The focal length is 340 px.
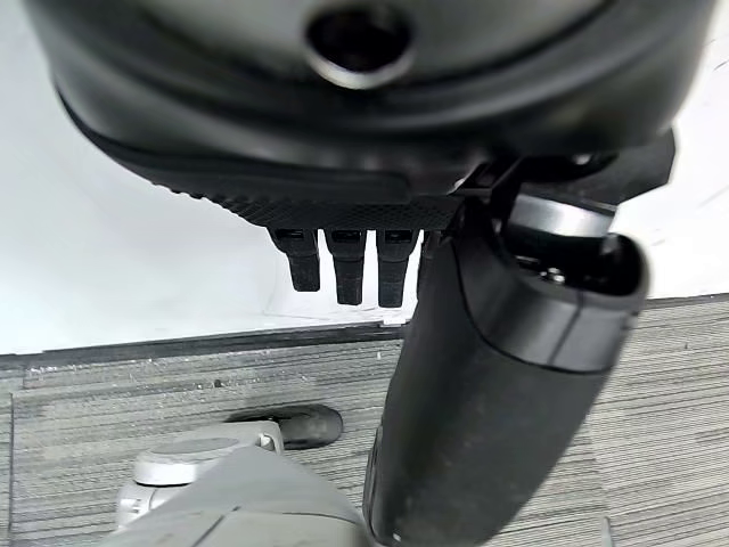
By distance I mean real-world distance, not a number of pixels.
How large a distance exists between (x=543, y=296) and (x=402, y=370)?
35 mm

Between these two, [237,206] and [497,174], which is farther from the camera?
[237,206]

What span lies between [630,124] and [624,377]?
0.742 m

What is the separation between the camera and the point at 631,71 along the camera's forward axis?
1.74 inches

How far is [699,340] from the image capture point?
665 mm

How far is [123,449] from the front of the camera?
52.5 centimetres

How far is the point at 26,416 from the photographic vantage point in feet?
1.689

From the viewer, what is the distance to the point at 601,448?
0.608 m

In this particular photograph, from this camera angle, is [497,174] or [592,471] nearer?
[497,174]

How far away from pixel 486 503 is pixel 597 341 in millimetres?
42

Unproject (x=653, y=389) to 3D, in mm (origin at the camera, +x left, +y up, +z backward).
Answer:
(-504, -189, -637)

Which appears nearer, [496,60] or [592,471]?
[496,60]

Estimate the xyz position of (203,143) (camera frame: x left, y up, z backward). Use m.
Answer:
(0.027, 0.022, -0.052)

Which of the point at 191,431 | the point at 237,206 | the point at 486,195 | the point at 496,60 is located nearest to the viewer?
the point at 496,60

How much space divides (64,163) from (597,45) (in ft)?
0.657

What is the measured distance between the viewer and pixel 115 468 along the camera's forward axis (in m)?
0.520

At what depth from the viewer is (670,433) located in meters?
0.626

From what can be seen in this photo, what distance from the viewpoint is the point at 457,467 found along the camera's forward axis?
0.067m

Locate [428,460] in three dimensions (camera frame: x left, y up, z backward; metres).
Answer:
(-0.010, -0.035, -0.069)

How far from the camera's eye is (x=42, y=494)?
504 millimetres

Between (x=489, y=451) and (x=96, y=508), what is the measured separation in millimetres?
697

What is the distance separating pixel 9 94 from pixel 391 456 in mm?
177

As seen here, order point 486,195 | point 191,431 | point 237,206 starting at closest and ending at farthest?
point 486,195, point 237,206, point 191,431
